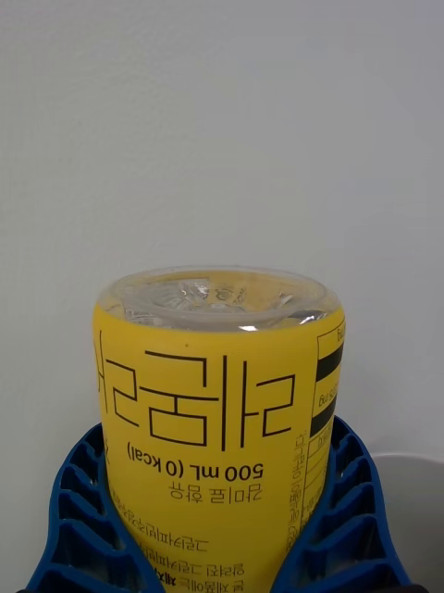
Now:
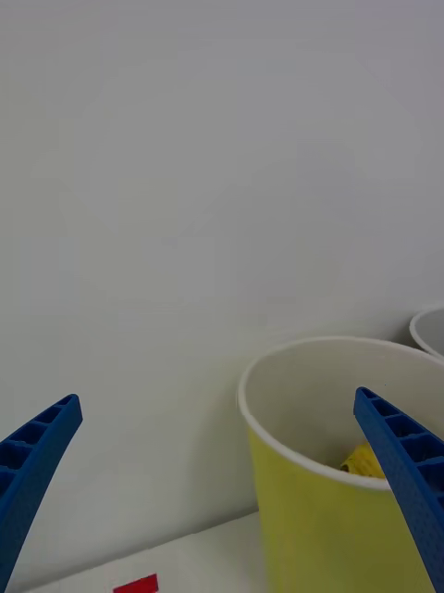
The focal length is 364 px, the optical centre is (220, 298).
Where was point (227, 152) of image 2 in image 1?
out of view
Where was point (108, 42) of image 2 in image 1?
out of view
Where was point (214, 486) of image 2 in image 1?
out of view
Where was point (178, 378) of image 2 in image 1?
out of view
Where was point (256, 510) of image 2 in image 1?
out of view
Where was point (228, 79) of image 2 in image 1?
out of view
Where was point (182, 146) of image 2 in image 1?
out of view
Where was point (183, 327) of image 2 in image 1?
out of view
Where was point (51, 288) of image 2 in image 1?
out of view
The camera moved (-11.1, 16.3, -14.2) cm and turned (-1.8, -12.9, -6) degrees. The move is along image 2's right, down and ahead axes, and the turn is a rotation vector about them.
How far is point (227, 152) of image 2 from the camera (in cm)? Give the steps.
In image 1: out of view, so can't triangulate
Estimated depth ≈ 32.7 cm
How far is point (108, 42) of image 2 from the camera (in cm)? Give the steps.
In image 1: out of view, so can't triangulate
Estimated depth ≈ 27.5 cm
